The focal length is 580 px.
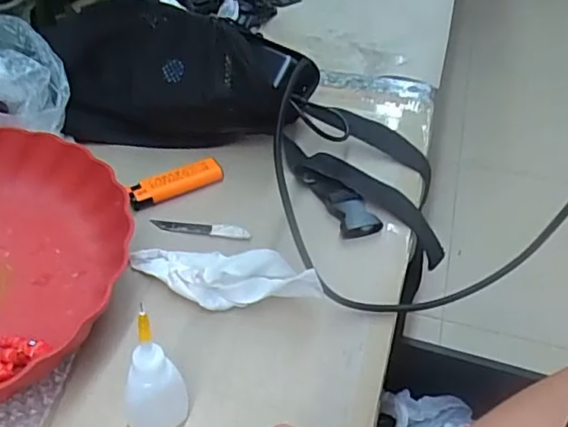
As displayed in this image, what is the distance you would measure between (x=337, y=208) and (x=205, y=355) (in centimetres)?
16.6

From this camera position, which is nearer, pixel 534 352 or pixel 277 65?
pixel 277 65

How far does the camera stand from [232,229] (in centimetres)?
44.2

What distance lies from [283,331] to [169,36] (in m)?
0.275

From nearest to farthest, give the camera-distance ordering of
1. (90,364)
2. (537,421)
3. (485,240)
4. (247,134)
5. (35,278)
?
(537,421)
(90,364)
(35,278)
(247,134)
(485,240)

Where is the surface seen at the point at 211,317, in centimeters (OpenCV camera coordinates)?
(-4.9, 7.0, 38.5)

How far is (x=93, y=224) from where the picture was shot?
416mm

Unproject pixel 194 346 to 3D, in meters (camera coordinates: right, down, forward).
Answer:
(-0.058, 0.086, 0.367)

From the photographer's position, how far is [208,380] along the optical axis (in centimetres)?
34.9

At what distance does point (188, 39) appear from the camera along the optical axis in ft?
1.642

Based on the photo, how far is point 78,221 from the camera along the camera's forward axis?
1.385ft

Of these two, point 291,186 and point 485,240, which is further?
point 485,240

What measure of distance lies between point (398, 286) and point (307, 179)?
0.381ft

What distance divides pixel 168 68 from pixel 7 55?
130 millimetres

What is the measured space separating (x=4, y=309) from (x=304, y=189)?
0.250 m

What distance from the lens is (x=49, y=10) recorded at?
0.639 meters

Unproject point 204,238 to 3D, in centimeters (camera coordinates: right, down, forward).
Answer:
(-6.2, 2.0, 44.8)

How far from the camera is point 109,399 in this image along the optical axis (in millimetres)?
334

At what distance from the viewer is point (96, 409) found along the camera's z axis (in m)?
0.327

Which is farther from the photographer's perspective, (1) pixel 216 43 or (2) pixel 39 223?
(1) pixel 216 43

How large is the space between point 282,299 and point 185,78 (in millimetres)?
223

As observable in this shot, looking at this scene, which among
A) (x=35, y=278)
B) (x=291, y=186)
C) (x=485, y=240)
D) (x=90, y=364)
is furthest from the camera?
(x=485, y=240)

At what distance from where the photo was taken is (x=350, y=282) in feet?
1.484
